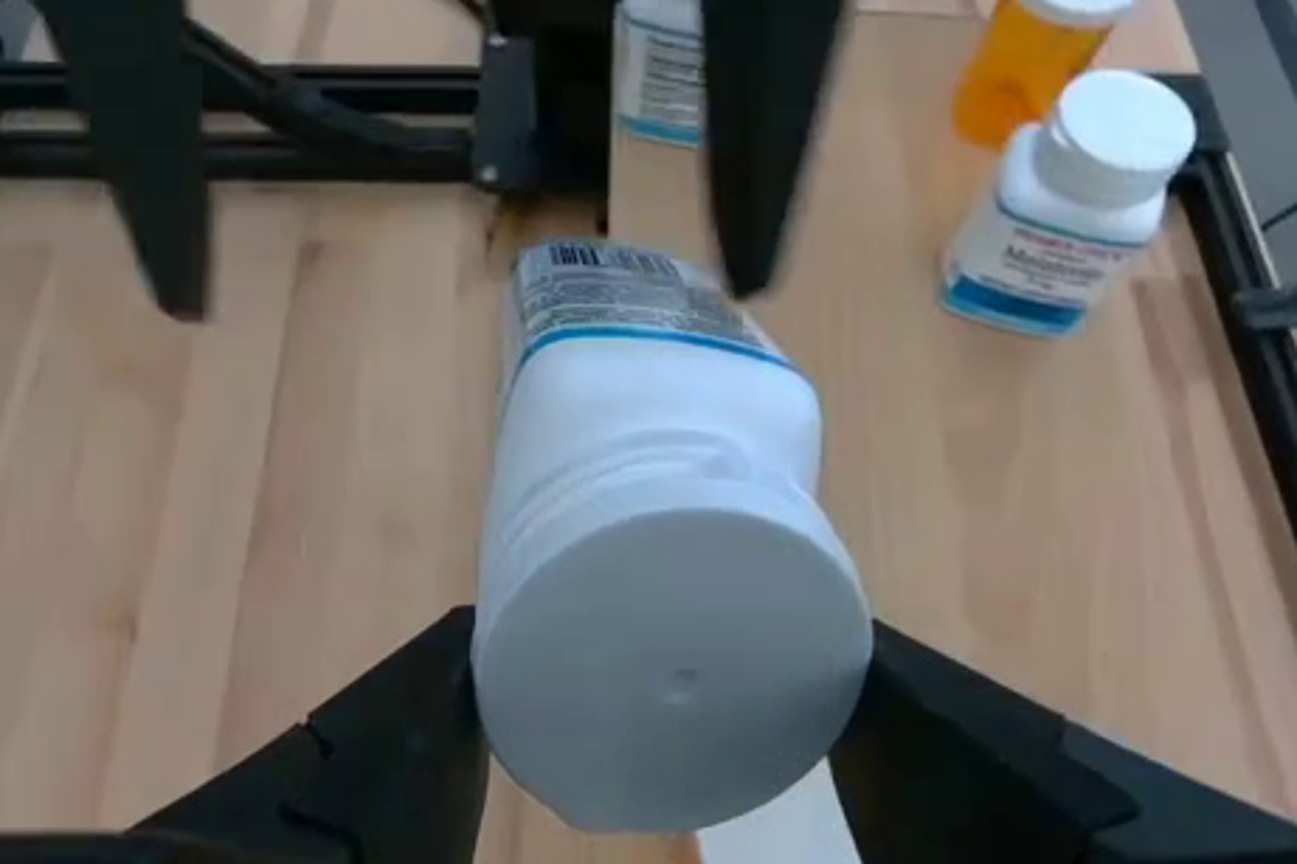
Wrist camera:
Question: In a depth visualization where nearer surfaces are drawn brighter, which would appear brighter, the round white cap at 676,620 or the orange bottle at 1056,12?
Answer: the round white cap

Question: Sorting objects by depth in ascending order, with depth measured from the camera, which comes first, the white bottle at 1064,223 or the round white cap at 676,620?
Answer: the round white cap

Question: Which half of the photo would a careless crop have to discard to lose the orange bottle at 1056,12, left or right?
Answer: right

Question: If a finger tracing straight across the picture must touch the white bottle at 1064,223 before the round white cap at 676,620, does it start from the right or left?
Answer: right

Question: Working leftmost-first in the camera view, which should be grasped before the other, the orange bottle at 1056,12 or the round white cap at 676,620?
Answer: the round white cap

